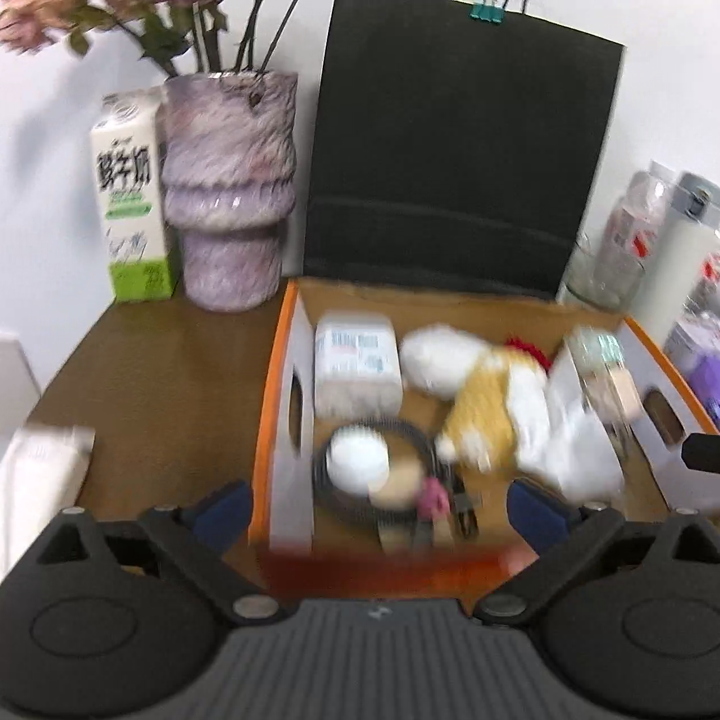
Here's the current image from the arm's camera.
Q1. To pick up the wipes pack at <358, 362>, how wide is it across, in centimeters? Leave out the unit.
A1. 6.2

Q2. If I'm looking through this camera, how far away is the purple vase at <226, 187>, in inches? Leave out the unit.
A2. 12.7

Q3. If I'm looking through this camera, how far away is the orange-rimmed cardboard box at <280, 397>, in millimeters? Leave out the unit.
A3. 241

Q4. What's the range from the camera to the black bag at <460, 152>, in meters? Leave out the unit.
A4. 0.321

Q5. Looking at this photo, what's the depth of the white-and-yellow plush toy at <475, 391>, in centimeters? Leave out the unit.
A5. 28.5

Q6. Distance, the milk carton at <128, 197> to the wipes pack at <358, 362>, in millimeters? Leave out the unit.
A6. 292

